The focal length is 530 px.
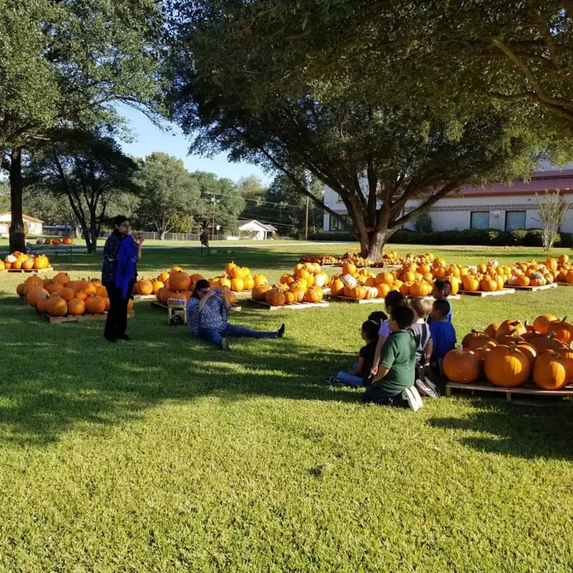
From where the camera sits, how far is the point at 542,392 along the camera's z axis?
497 cm

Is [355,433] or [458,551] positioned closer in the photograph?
[458,551]

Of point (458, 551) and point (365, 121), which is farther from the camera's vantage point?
point (365, 121)

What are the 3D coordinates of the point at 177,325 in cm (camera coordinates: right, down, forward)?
(-177, 64, 862)

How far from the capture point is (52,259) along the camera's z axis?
23.4 metres

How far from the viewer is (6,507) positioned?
3189mm

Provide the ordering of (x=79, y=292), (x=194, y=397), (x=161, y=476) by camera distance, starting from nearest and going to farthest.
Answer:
(x=161, y=476)
(x=194, y=397)
(x=79, y=292)

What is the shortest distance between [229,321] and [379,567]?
6.59 meters

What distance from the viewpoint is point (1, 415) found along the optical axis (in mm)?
4566

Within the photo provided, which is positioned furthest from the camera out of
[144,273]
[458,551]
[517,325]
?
[144,273]

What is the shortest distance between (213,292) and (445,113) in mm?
4684

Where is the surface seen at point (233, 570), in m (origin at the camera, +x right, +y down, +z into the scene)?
(-0.27, 1.42, 2.66)

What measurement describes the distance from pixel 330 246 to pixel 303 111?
21970 mm

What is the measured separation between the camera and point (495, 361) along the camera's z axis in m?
5.23

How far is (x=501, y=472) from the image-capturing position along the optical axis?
3674mm

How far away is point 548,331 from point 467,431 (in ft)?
8.24

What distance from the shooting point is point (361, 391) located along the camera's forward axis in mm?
5363

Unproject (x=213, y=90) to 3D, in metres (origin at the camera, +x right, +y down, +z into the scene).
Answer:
(-1.98, -5.28, 14.35)

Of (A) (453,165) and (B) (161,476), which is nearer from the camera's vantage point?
(B) (161,476)

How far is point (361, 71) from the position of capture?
6.82m

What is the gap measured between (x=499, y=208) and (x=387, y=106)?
3000 cm

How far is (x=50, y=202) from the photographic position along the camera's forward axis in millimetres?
78812

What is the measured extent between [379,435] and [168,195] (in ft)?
249
